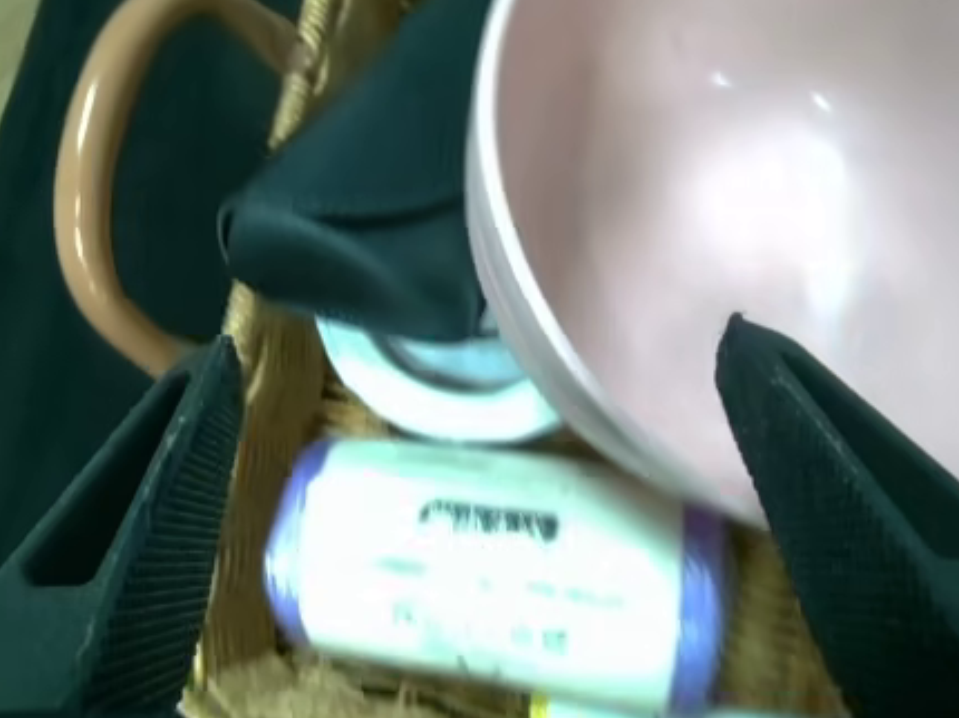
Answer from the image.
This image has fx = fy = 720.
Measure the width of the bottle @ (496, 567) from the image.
Somewhere near 5.9 cm.
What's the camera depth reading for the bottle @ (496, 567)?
Approximately 17.7 cm.
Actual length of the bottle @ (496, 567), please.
It's 11.3 cm long.
